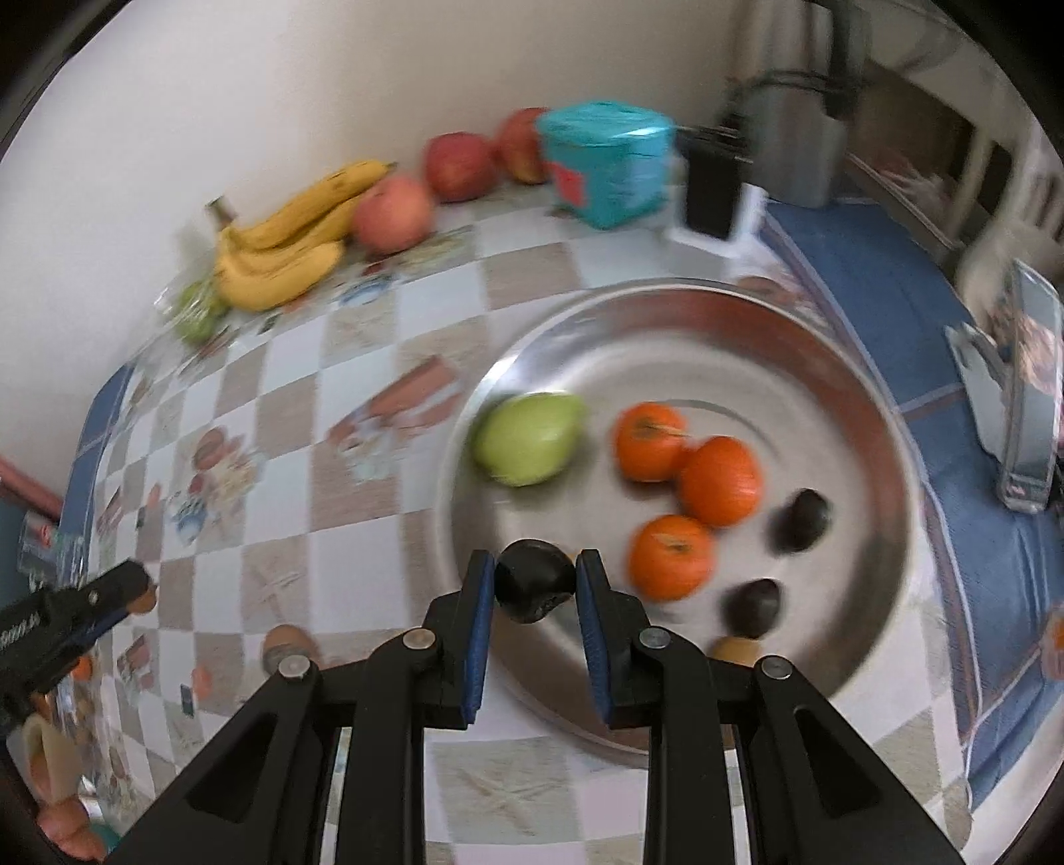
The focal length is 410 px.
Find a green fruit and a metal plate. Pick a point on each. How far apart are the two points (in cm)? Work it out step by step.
Green fruit: pixel (526, 440), depth: about 18.1 cm
Metal plate: pixel (748, 373), depth: about 20.4 cm
Offset in the image plane: about 13.1 cm
Depth offset = 20.4 - 18.1 = 2.3 cm
Total distance = sqrt(offset in the image plane^2 + depth offset^2) = sqrt(13.1^2 + 2.3^2) = 13.3 cm
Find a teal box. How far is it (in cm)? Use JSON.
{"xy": [607, 151], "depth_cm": 21.2}
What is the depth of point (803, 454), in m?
0.181
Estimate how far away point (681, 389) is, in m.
0.211
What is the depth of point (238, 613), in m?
0.209
